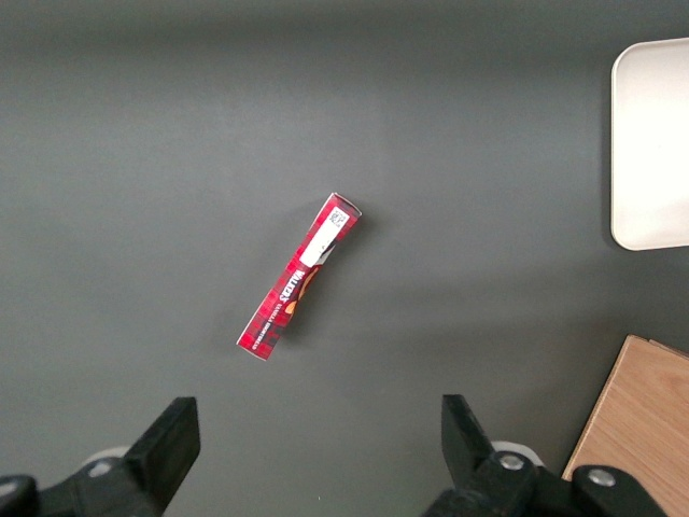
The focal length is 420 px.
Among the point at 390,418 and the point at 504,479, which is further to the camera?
the point at 390,418

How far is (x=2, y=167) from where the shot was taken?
486 mm

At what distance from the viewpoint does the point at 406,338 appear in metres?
0.587

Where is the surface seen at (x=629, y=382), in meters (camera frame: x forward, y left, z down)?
(0.553, -0.376, 0.158)

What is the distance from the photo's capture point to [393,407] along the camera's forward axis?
60.4 cm

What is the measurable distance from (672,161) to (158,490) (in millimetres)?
684

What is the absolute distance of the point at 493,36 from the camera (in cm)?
51.9

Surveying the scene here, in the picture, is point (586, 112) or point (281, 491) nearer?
point (586, 112)

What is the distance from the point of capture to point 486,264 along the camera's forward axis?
0.568 meters

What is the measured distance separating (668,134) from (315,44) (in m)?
0.473

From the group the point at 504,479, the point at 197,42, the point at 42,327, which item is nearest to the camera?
the point at 504,479

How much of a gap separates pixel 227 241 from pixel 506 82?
41.6 cm

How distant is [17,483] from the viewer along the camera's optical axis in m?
0.092

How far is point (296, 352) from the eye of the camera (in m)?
0.586

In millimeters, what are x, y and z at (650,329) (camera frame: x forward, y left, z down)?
(589, -431, 92)

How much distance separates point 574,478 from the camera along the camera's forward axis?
0.308ft

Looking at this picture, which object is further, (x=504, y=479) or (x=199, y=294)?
(x=199, y=294)

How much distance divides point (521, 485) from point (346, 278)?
482mm

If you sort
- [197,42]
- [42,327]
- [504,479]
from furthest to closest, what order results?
[42,327], [197,42], [504,479]

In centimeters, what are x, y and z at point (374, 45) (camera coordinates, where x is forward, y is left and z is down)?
(52.1, -3.3, -27.3)

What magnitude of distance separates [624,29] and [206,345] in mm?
686

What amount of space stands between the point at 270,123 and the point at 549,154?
0.366 metres

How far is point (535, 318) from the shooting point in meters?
0.582
